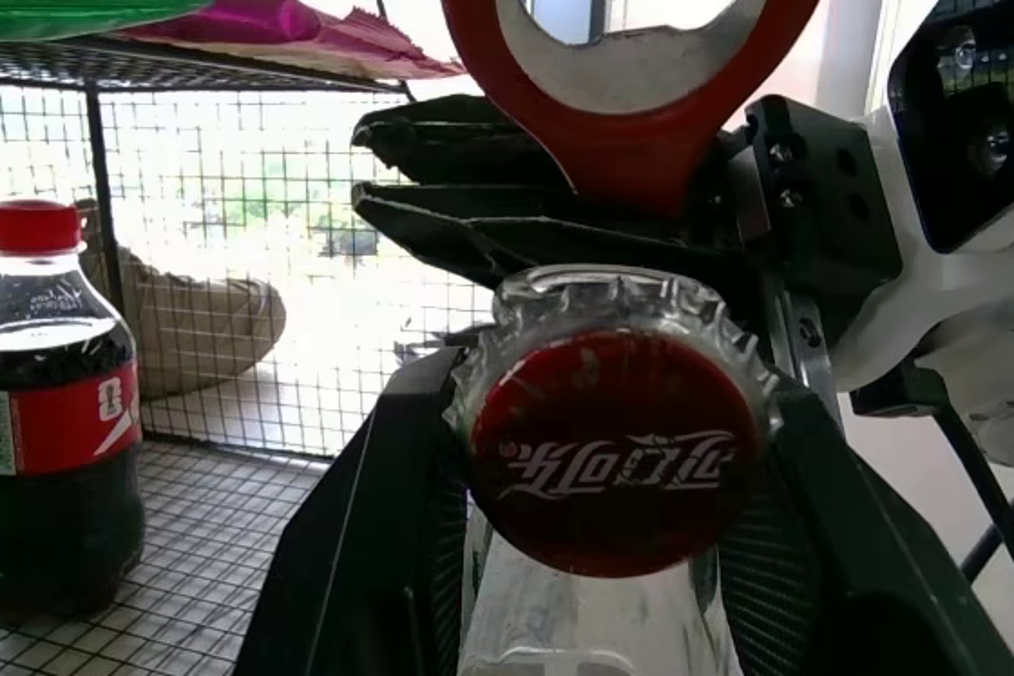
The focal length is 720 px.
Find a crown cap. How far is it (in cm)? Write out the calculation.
Position in the image: (611, 444)
Edges: (475, 352), (749, 485)
Apparent size = √((749 - 475)² + (485 - 352)²) = 305 px
Actual size ≈ 3.1 cm
Depth = focal length · actual size / apparent size = 720 · 3.1 / 305 = 7.3 cm
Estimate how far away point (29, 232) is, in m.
0.242
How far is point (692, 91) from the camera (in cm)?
8.3
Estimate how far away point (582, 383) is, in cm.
6.7
